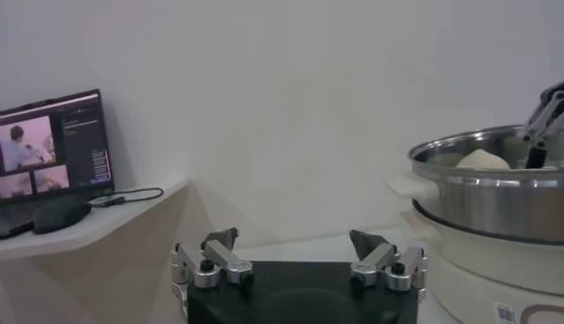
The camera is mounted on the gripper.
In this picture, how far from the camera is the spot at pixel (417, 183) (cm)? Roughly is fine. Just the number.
36
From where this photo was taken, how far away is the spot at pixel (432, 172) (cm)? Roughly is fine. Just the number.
35
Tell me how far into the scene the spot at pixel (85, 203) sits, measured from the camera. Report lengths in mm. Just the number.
523
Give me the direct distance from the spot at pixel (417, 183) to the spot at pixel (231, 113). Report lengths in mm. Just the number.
458
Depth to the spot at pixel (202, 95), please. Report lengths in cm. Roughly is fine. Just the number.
69
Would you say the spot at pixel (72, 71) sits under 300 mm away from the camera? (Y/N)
N
